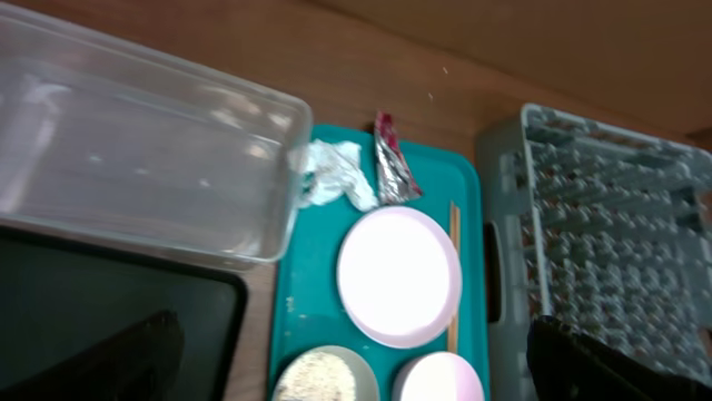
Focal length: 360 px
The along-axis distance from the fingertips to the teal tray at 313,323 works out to 26.5 cm.
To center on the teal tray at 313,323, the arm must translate left.
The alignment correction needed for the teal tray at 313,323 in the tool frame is 5.4 cm left and 26.0 cm down.
